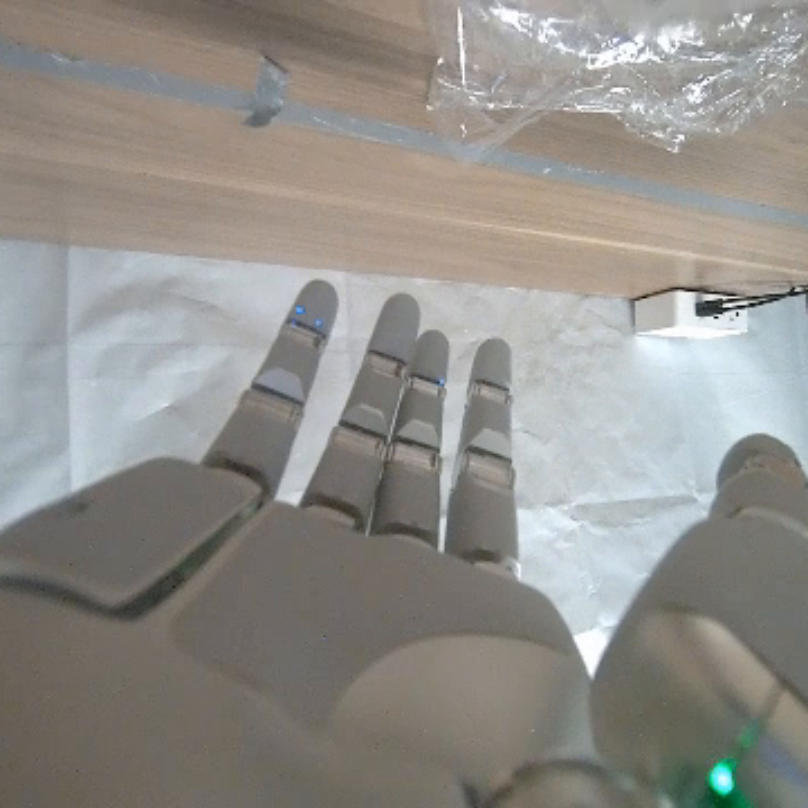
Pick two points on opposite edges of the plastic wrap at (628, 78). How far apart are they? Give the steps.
Physical size ≈ 16.8 cm
Edges: (434, 78), (806, 78)
Size in the image = 806 - 434 = 372 px
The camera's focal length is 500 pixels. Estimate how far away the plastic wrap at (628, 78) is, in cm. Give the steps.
Depth = focal length × physical size / size in the image = 500 × 16.8 / 372 = 22.6 cm
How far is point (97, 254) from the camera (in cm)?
43.8
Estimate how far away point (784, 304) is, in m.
0.788
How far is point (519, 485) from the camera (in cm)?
54.6
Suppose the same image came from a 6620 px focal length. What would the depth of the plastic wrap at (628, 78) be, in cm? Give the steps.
Depth = focal length × physical size / size in the image = 6620 × 16.8 / 372 = 299.0 cm
